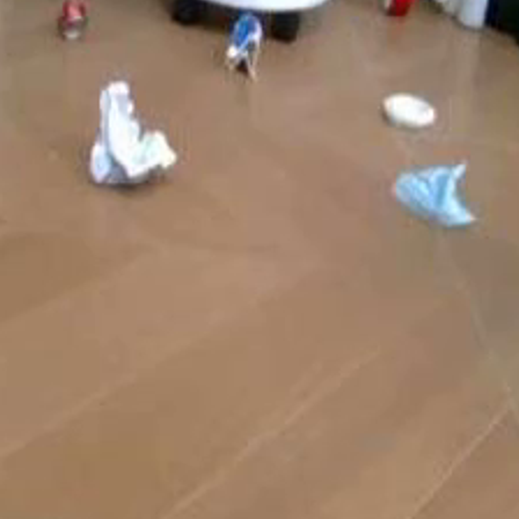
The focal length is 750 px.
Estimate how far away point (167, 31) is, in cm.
165.6
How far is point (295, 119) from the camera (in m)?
1.359
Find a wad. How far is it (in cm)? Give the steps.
Pixel: (126, 137)
Edges: (88, 164), (142, 124)
Apparent size = sqrt((142 - 88)^2 + (164 - 124)^2) = 67 px
Real size: about 10.8 cm
Distance = focal length * real size / apparent size = 750 * 10.8 / 67 = 120.9 cm
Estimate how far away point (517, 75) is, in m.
1.648
